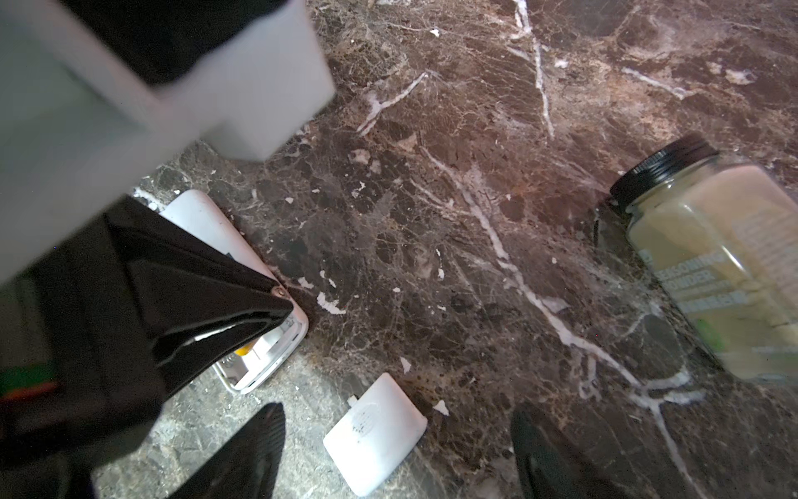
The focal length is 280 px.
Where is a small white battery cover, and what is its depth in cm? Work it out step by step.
Position in the image: (375, 435)
Endpoints: (348, 412), (401, 461)
Size in the image = sqrt((401 - 348)^2 + (461 - 412)^2) = 72 px
Physical size: about 3.6 cm
Distance from the camera = focal length * physical size / size in the image = 280 * 3.6 / 72 = 14.0 cm
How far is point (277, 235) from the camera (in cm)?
19.5
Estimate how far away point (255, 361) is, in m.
0.157
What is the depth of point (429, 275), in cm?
17.4
